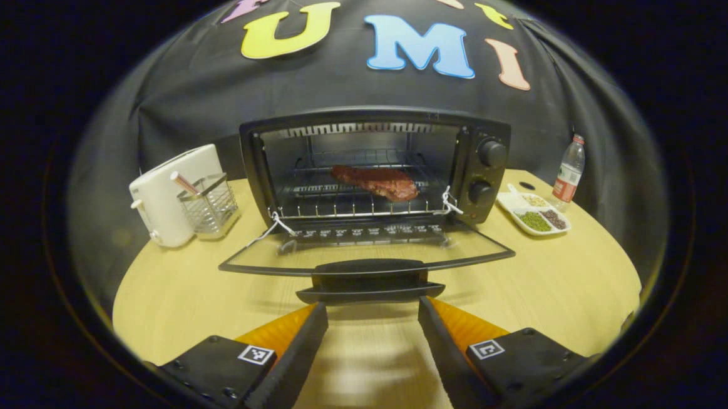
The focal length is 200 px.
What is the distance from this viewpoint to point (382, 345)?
0.151 meters

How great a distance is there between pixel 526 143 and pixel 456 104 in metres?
0.356

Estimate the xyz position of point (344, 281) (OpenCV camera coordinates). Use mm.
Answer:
(-15, 66, 142)

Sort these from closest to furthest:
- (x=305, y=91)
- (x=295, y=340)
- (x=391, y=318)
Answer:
(x=295, y=340)
(x=391, y=318)
(x=305, y=91)

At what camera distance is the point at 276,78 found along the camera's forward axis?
17.20 inches

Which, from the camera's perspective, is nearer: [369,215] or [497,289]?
[497,289]

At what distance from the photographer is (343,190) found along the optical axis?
37.3 cm

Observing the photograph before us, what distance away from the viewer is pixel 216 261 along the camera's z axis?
260 mm

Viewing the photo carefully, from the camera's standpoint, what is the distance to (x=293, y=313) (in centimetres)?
11.4

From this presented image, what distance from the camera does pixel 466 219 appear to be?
0.963ft

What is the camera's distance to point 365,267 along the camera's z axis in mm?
144

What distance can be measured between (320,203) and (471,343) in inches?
12.53

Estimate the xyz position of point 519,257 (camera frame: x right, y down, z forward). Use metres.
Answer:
(0.251, 0.094, 0.239)

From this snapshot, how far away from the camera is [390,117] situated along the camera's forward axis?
0.208 m

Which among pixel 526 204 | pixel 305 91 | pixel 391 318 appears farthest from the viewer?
pixel 305 91

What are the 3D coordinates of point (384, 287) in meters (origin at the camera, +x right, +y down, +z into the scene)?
(0.015, 0.072, 0.140)

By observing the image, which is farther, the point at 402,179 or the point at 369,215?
the point at 402,179

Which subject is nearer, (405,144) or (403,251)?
(403,251)

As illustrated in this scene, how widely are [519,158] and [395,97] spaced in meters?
0.534

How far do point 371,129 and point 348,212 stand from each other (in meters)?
0.158

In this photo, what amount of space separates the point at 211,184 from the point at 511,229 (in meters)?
0.630

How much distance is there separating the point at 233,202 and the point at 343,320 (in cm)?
35.4

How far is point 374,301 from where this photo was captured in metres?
0.133
